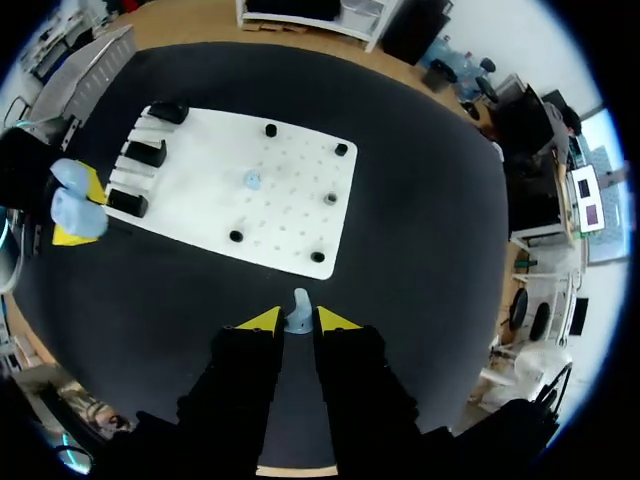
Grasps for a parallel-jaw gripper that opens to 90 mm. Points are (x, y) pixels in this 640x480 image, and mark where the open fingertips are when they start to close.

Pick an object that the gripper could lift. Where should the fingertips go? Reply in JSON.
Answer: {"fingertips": [[161, 136], [188, 95]]}

